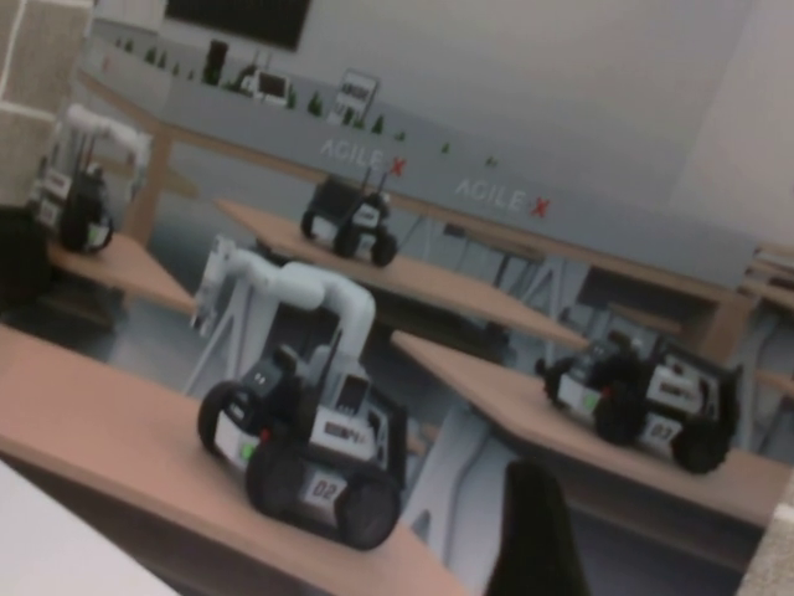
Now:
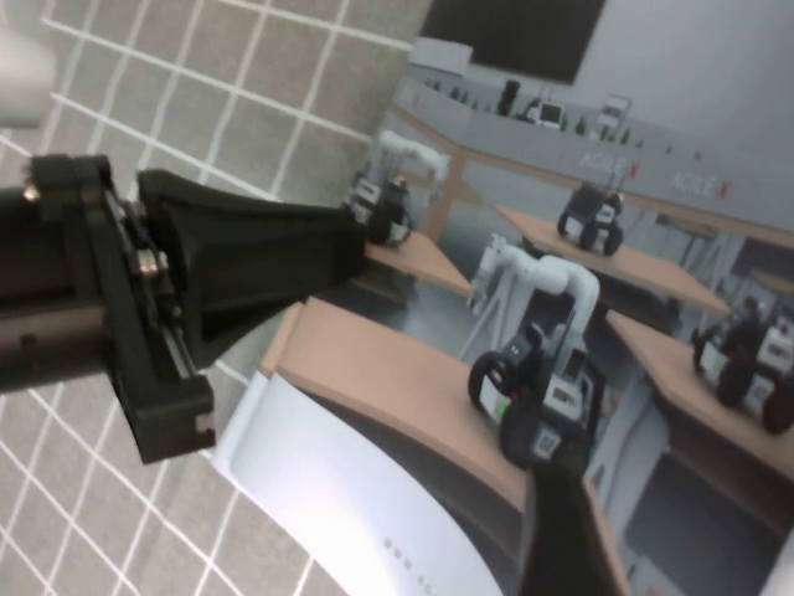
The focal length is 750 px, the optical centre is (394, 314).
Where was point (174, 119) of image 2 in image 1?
out of view
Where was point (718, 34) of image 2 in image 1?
out of view
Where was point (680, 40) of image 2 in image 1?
out of view
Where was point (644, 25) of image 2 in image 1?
out of view
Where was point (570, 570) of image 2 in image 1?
on the gripper
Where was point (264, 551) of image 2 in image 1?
out of view
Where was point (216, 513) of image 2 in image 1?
out of view
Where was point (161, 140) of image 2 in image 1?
out of view
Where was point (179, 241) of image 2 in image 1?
out of view
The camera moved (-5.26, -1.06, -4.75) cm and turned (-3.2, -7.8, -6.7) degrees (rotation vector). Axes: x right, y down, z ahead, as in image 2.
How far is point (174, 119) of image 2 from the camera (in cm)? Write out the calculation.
Match in image 1: out of view, so can't triangulate
Depth by eye ≈ 38.4 cm
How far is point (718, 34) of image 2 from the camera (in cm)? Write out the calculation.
Match in image 1: out of view, so can't triangulate
Depth by eye ≈ 22.4 cm
